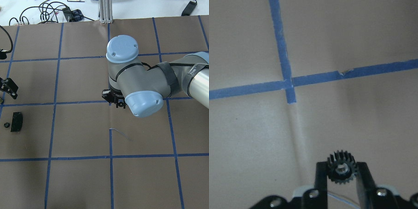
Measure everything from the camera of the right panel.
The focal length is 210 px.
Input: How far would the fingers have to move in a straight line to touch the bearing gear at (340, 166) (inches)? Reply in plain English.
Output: The distance from the fingertips to the bearing gear at (340, 166) is 0.6 in.
